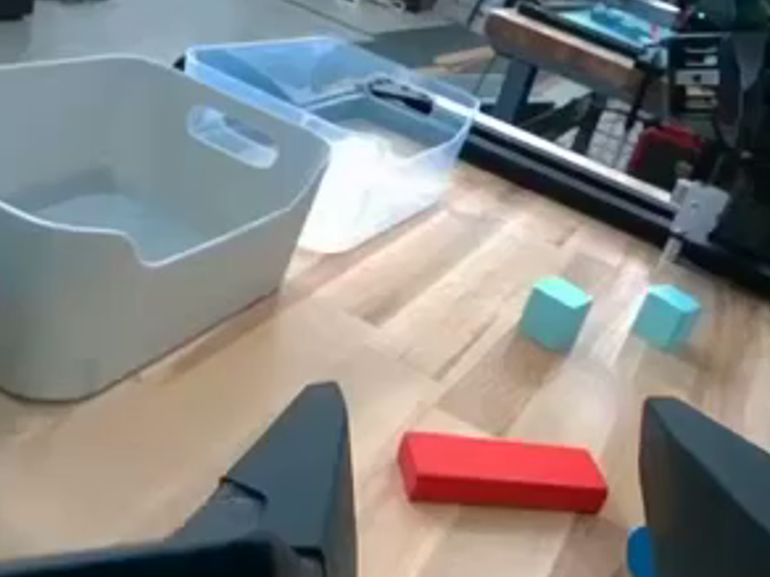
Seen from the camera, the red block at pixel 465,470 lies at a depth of thirty-five centimetres.
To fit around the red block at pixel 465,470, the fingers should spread three centimetres.
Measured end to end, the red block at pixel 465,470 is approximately nine centimetres.
